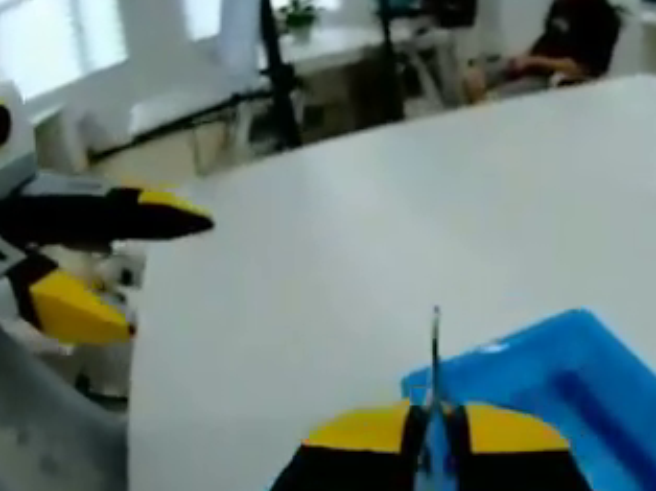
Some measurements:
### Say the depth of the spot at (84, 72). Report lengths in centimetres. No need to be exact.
346 centimetres

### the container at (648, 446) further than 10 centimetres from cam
yes

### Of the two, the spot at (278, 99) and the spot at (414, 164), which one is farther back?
the spot at (278, 99)

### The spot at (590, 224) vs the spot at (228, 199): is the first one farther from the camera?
no

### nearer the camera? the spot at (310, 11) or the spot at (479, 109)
the spot at (479, 109)

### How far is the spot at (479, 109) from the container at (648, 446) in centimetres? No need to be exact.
72 centimetres

